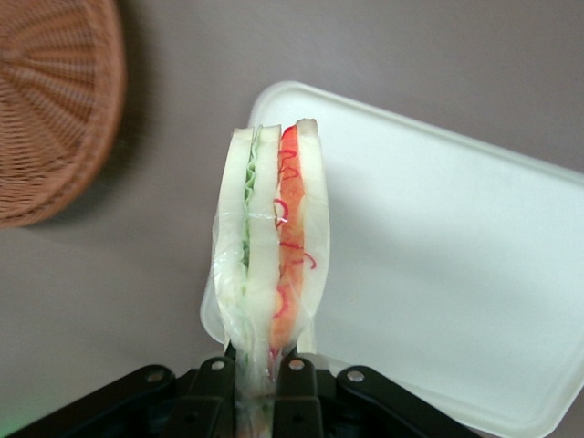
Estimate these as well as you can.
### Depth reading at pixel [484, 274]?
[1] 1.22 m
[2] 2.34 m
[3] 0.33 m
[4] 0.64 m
[3]

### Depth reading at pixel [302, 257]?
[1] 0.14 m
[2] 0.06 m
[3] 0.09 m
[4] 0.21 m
[1]

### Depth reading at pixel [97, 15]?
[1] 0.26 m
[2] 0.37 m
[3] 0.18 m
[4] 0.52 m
[1]

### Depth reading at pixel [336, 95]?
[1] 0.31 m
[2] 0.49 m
[1]

